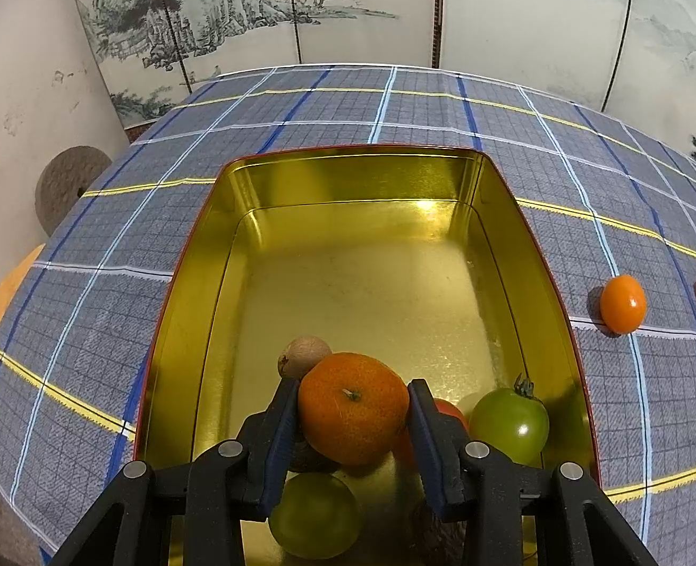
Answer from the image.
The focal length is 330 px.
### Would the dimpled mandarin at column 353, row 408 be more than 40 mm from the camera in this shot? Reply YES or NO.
YES

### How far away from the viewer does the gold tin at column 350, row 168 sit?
210 mm

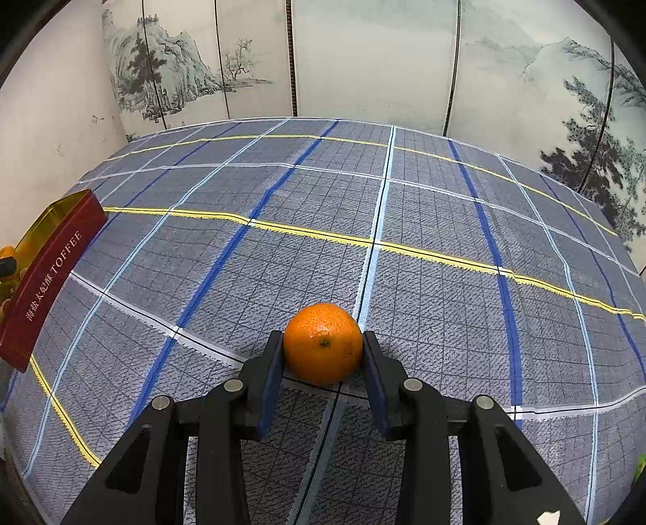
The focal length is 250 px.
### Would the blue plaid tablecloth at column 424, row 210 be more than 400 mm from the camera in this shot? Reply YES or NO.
NO

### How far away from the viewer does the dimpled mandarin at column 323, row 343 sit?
101 mm

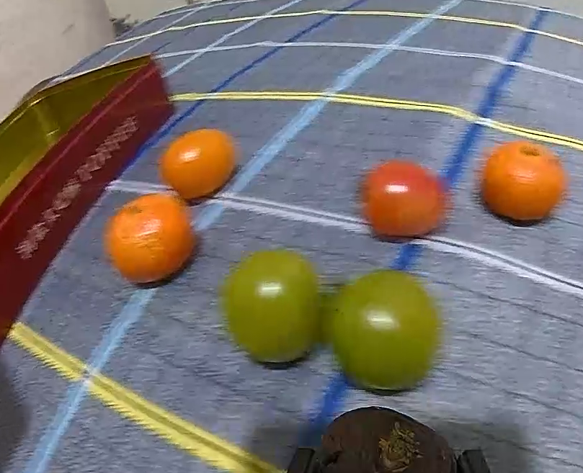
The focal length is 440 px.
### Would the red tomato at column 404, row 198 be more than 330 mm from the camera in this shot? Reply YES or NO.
NO

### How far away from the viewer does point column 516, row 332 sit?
136 mm

